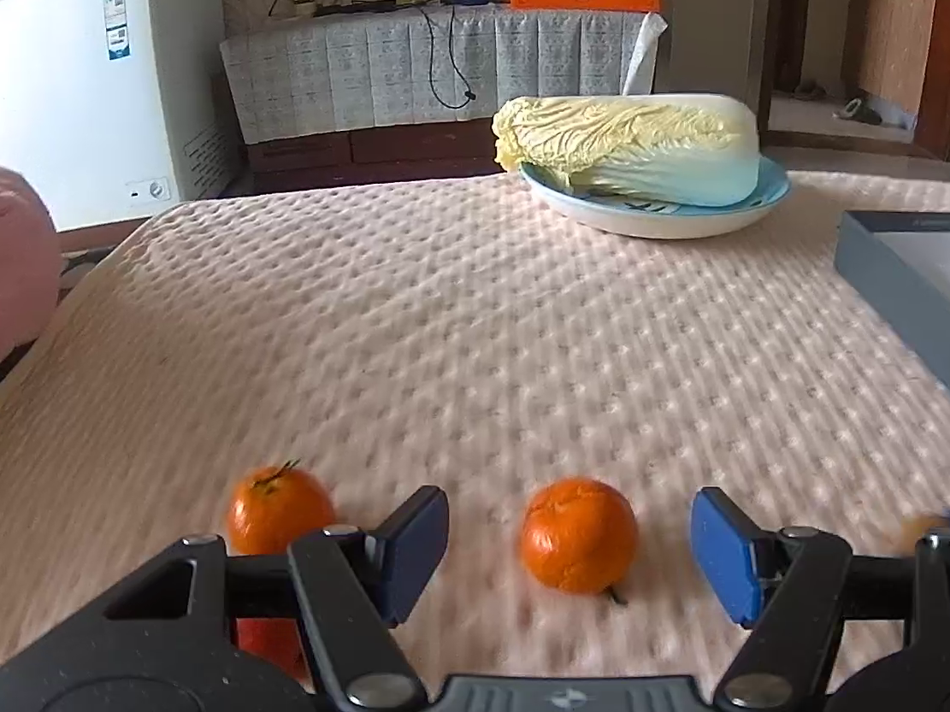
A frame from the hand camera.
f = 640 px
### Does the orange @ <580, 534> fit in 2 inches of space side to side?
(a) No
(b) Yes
b

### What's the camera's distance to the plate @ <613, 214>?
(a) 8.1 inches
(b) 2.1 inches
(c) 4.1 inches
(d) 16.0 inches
d

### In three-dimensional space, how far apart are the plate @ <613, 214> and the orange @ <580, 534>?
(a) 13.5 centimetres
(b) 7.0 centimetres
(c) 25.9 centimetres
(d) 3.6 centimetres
c

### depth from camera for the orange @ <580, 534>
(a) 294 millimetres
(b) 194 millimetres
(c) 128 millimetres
b

